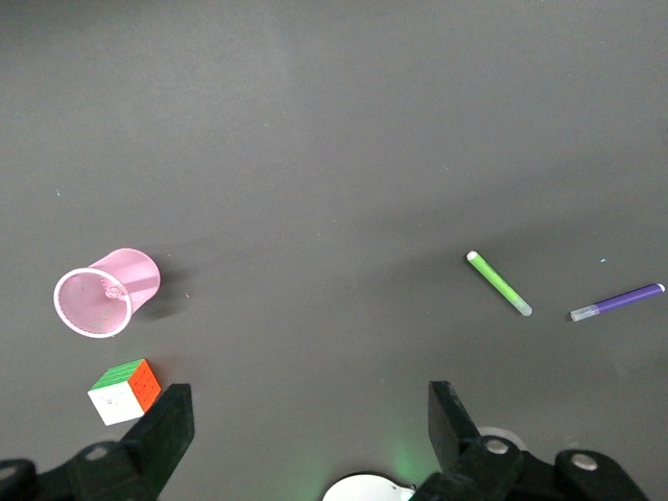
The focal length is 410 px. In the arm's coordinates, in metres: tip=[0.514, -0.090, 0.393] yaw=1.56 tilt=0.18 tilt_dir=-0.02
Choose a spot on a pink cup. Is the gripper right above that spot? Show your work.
Pink cup: at (135, 275)
Where the gripper would land: (329, 222)
Error right in the picture ≈ -0.245 m
Error up in the picture ≈ -0.051 m
Picture right, in the arm's axes = (cos(yaw), sin(yaw)) = (cos(1.56), sin(1.56)) = (0.011, 1.000)
Picture up, in the arm's axes = (-sin(yaw), cos(yaw)) = (-1.000, 0.011)
Move = error right * picture right + error up * picture up = -0.245 * (0.011, 1.000) + (-0.051) * (-1.000, 0.011) = (0.048, -0.246) m
Goal = tip + move = (0.514, -0.090) + (0.048, -0.246) = (0.562, -0.336) m
Length of the move = sqrt(0.048^2 + (-0.246)^2) = 0.251 m
Lined up (within 0.02 m)? 0.251 >= 0.02, so no
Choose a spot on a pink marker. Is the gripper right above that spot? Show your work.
Pink marker: at (110, 292)
Where the gripper would land: (329, 222)
Error right in the picture ≈ -0.250 m
Error up in the picture ≈ -0.055 m
Picture right, in the arm's axes = (cos(yaw), sin(yaw)) = (cos(1.56), sin(1.56)) = (0.011, 1.000)
Picture up, in the arm's axes = (-sin(yaw), cos(yaw)) = (-1.000, 0.011)
Move = error right * picture right + error up * picture up = -0.250 * (0.011, 1.000) + (-0.055) * (-1.000, 0.011) = (0.052, -0.251) m
Goal = tip + move = (0.514, -0.090) + (0.052, -0.251) = (0.566, -0.341) m
Length of the move = sqrt(0.052^2 + (-0.251)^2) = 0.256 m
Lined up (within 0.02 m)? 0.256 >= 0.02, so no
